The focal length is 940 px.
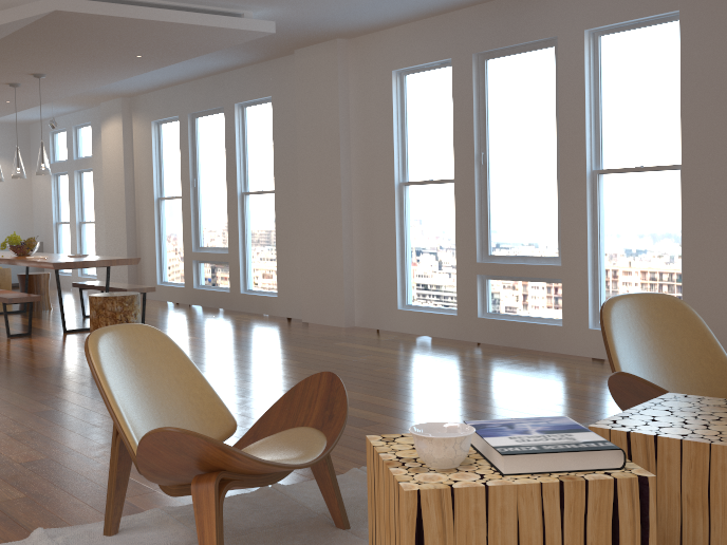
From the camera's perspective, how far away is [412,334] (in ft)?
27.2

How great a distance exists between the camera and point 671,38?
633 centimetres

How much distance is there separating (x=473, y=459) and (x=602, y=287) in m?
4.86

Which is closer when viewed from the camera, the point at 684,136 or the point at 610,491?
the point at 610,491

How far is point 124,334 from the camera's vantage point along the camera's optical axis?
3159 mm

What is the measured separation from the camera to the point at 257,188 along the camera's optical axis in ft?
33.9

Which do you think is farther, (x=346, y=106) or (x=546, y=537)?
(x=346, y=106)

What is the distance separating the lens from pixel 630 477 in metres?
2.05

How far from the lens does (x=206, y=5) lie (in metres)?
7.09

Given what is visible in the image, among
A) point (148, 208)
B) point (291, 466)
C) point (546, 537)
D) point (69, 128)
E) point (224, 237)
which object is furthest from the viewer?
point (69, 128)

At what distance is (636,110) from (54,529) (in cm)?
489

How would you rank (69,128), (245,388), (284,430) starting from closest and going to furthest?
1. (284,430)
2. (245,388)
3. (69,128)

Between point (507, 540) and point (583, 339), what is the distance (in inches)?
199

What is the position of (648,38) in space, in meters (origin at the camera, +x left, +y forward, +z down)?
(-1.92, 6.47, -1.59)

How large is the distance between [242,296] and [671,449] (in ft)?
27.4

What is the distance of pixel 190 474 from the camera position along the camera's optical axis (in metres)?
2.73

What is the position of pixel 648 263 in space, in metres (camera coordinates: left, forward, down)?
(-1.94, 6.54, -0.06)

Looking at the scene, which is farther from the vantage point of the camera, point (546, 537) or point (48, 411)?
point (48, 411)

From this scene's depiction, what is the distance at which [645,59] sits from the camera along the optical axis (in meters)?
6.50

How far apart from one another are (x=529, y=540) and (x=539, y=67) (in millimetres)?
5623

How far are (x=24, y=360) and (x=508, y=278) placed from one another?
3861 millimetres

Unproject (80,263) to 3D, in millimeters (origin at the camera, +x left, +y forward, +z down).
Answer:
(2638, 8596, -83)

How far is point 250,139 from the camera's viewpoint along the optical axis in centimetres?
1037
